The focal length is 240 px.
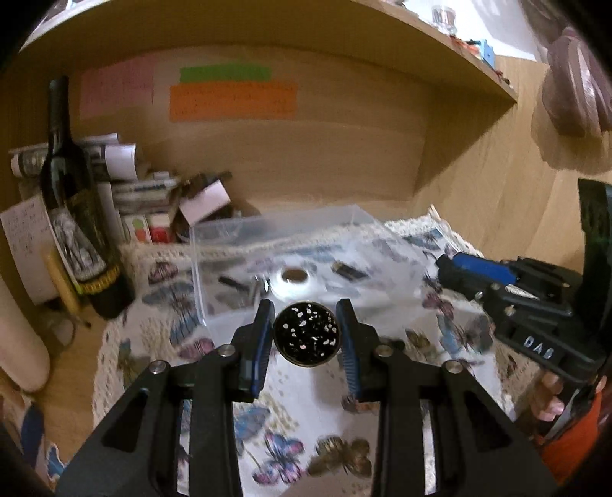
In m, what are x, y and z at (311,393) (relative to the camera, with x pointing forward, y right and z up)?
(0.188, 0.004, -0.136)

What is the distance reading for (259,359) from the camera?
7.8cm

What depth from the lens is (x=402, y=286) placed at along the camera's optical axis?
26.8 centimetres

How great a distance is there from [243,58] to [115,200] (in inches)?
10.90

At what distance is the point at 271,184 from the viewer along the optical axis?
16.14 inches

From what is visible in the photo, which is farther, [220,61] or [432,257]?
[432,257]

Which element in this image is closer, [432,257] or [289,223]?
[289,223]

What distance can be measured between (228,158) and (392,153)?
13.20 inches

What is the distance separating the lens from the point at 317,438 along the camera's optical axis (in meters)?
0.150

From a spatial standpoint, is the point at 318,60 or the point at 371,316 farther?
the point at 318,60

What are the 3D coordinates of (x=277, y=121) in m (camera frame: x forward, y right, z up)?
(0.350, -0.049, 0.210)

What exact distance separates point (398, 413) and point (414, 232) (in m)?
0.466

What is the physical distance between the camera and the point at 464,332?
0.255 meters

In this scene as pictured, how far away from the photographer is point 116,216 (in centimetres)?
21.6

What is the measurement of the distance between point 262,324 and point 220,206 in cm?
27.0

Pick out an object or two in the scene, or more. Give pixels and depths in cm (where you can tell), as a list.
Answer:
- butterfly-print cloth (291, 390): 18.9 cm
- clear plastic box (214, 252)
- dark wine bottle (78, 214)
- white tape roll (293, 281): 26.3 cm

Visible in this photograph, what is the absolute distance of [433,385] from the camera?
61mm

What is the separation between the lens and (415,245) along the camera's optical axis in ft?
1.438
